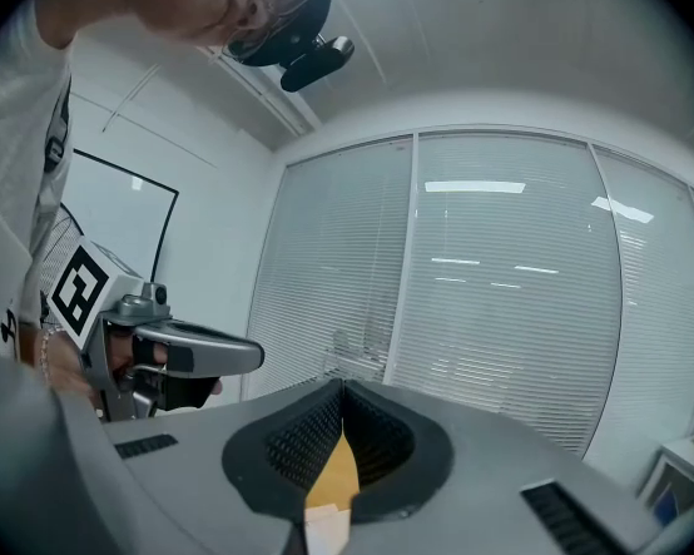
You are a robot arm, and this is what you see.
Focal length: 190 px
In the comparison between the surface at (479,244) and the surface at (284,243), the closer to the camera is the surface at (479,244).
Measured point to point, the surface at (284,243) and the surface at (192,159) are 107.6 centimeters apart.
The estimated distance from the surface at (392,224) to the surface at (367,246) is 18.3 centimeters.
From the camera's viewpoint, the farther of the surface at (392,224) and the surface at (242,218) is the surface at (242,218).
The camera sees the surface at (295,295) at a depth of 119.9 centimeters.
Seen from the camera, the surface at (367,246) lies at a depth of 105.3 centimeters.
Seen from the camera, the surface at (192,159) lies at a depth of 111.5 centimeters.
